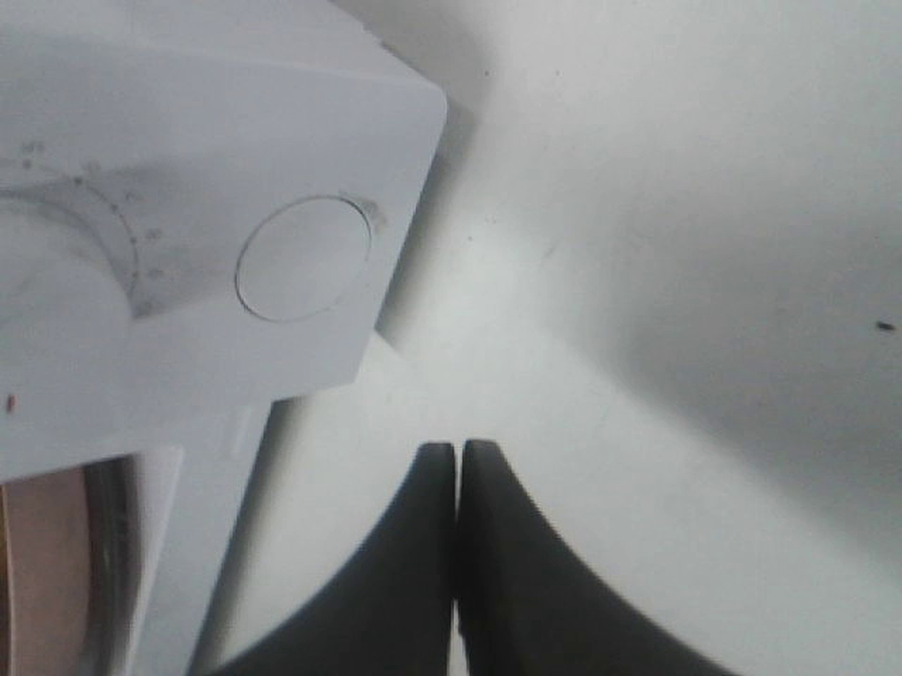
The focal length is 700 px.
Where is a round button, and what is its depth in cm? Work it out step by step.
Location: (305, 257)
Opposite edges: (237, 287), (369, 231)
Size in pixels = sqrt((369 - 237)**2 + (287 - 231)**2) = 143 px
True size ~ 3.4 cm
Distance from the camera = focal length * true size / size in pixels = 700 * 3.4 / 143 = 16.6 cm
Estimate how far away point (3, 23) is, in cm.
10.4
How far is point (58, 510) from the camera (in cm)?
25.0
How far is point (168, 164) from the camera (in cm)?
13.1
